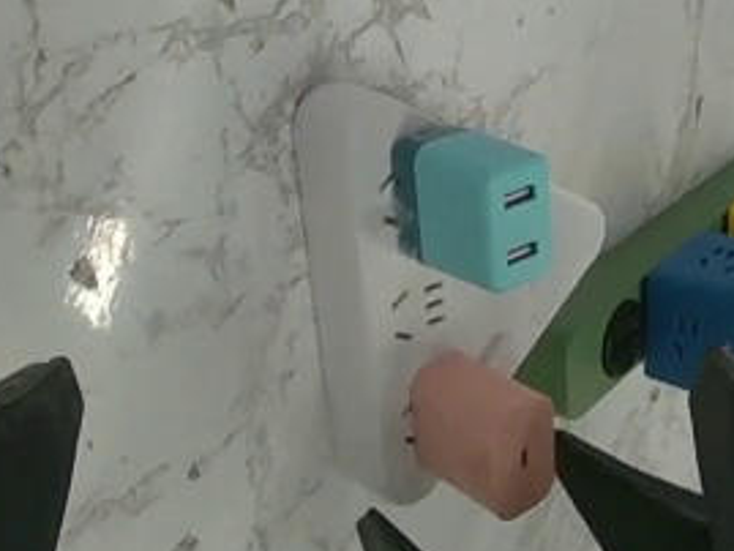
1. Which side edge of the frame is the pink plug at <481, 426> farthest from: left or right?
left
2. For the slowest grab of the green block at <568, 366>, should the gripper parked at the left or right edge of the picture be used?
left
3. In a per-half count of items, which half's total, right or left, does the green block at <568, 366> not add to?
left
